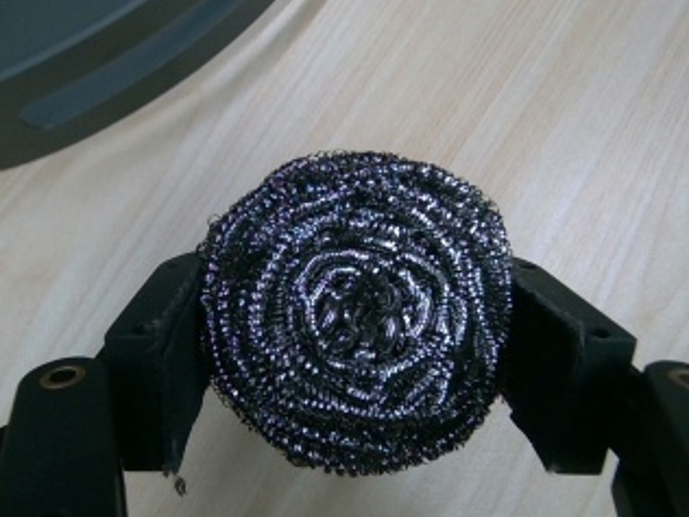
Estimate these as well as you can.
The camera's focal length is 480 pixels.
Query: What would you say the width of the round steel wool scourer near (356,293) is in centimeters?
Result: 5.3 centimetres
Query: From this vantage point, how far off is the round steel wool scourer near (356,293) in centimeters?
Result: 8.0 centimetres
